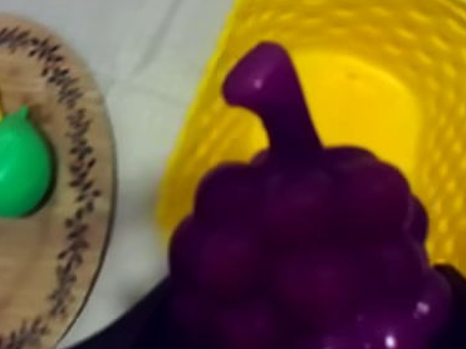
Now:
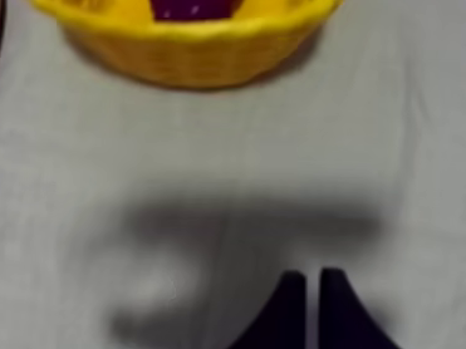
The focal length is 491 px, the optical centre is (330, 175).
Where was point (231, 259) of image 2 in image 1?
out of view
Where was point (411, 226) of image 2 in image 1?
out of view
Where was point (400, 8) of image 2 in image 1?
out of view
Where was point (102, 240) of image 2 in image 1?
out of view
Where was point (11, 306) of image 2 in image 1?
out of view
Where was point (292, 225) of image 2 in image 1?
out of view
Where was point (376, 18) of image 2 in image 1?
out of view
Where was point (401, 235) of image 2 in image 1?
out of view
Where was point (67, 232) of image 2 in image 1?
out of view
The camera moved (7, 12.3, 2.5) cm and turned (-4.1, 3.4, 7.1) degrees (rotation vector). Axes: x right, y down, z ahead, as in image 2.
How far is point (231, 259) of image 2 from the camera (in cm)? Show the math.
Same point in image 1: out of view, so can't triangulate
Depth ≈ 29.0 cm
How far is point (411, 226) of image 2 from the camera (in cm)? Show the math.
Same point in image 1: out of view, so can't triangulate
Depth ≈ 31.7 cm
